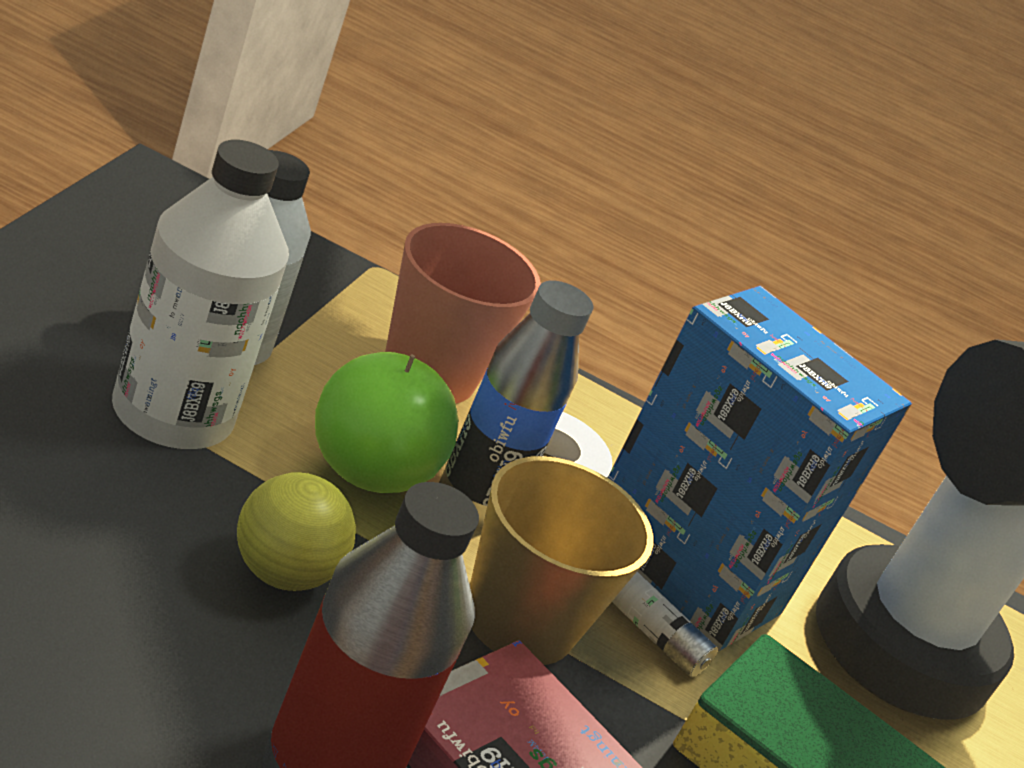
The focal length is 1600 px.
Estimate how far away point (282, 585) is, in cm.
75.9
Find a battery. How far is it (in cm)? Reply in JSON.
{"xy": [666, 626], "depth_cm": 82.9}
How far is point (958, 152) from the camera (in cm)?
351.8
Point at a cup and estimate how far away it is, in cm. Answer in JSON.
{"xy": [450, 316], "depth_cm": 90.0}
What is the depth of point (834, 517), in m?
0.849
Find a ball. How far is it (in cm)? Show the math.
Position in the image: (295, 531)
Opposite edges: (261, 578), (329, 482)
Span in the image = √((329 - 261)² + (578 - 482)²) = 118 px
Real span ≈ 5.5 cm
Depth = focal length · real span / span in the image = 1600 · 5.5 / 118 = 74.6 cm
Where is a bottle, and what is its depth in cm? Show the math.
Position in the image: (204, 305)
Opposite edges: (167, 446), (249, 142)
Span in the image = √((249 - 167)² + (446 - 142)²) = 315 px
Real span ≈ 16.7 cm
Depth = focal length · real span / span in the image = 1600 · 16.7 / 315 = 84.8 cm
